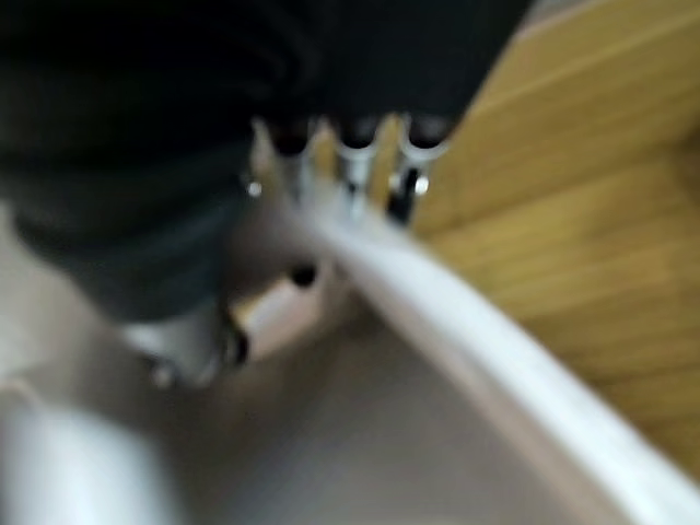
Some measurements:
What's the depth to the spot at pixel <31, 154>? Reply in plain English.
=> 55 mm from the camera.
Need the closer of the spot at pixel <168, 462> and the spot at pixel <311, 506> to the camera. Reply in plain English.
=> The spot at pixel <311, 506> is nearer the lens.
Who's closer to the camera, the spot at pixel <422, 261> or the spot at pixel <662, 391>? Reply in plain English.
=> Closer: the spot at pixel <422, 261>
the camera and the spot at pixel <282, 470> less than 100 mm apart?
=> no
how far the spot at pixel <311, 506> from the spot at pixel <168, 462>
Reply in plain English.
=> I get 71 mm.
